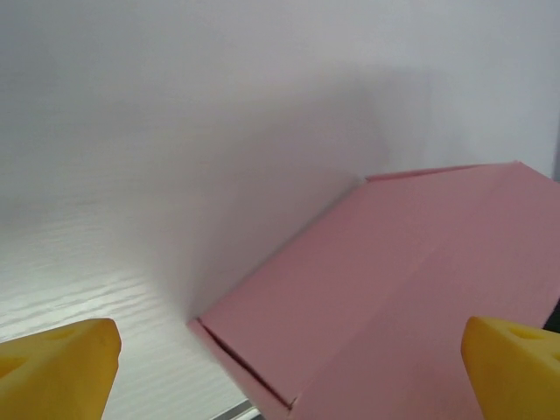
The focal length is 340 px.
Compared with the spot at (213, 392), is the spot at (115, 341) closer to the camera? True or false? True
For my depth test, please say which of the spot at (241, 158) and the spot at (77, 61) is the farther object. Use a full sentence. Of the spot at (241, 158) and the spot at (77, 61), the one with the larger depth is the spot at (241, 158).
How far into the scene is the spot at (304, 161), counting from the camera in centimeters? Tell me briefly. The spot at (304, 161) sits 21.0 cm from the camera.
